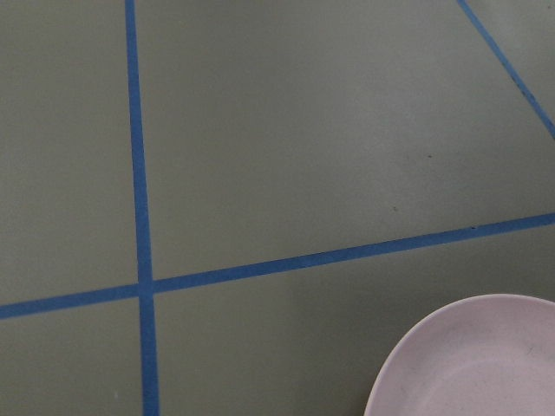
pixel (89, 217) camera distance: 31.4 cm.
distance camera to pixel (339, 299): 30.0 cm.
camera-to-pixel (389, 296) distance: 30.5 cm.
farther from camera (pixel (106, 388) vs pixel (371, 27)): Pixel (371, 27).
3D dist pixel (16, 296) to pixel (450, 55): 47.7 cm.
